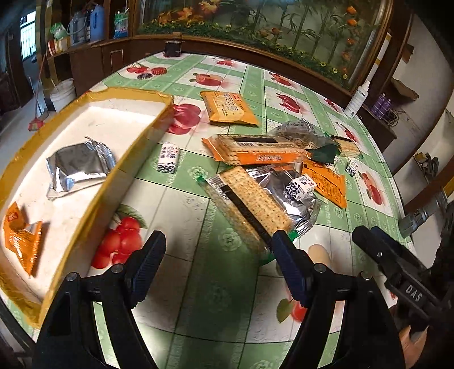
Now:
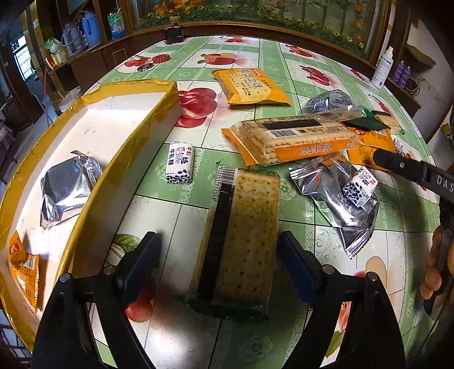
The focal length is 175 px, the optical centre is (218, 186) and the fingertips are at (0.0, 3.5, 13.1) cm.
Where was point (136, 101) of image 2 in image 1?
[138, 106]
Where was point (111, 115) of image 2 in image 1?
[113, 113]
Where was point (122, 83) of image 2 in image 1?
[129, 89]
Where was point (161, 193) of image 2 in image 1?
[153, 178]
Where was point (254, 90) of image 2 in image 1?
[230, 112]
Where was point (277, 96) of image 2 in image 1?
[248, 118]
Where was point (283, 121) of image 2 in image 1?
[248, 137]
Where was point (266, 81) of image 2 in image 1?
[242, 105]
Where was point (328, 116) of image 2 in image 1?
[286, 136]
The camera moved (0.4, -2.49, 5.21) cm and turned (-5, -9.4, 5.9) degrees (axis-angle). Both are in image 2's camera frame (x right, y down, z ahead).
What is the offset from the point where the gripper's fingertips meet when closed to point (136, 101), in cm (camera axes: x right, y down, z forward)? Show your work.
Match in image 1: (138, 106)
Lens distortion: too large to triangulate
Estimated depth ≈ 18.1 cm
Right of the camera ≈ -10.1 cm
Down from the camera ≈ -10.5 cm
From the fingertips = (right, down, depth) - fingertips = (-10.1, -10.5, 18.1) - (0.0, 3.5, 13.1) = (-10.1, -14.0, 5.0) cm
Between the fingers? no
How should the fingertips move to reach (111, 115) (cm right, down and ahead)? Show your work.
Match in image 1: (113, 113)
Lens distortion: too large to triangulate
Estimated depth ≈ 19.1 cm
Right of the camera ≈ -14.4 cm
Down from the camera ≈ -9.6 cm
From the fingertips = (right, down, depth) - fingertips = (-14.4, -9.6, 19.1) - (0.0, 3.5, 13.1) = (-14.4, -13.1, 6.0) cm
Between the fingers? no
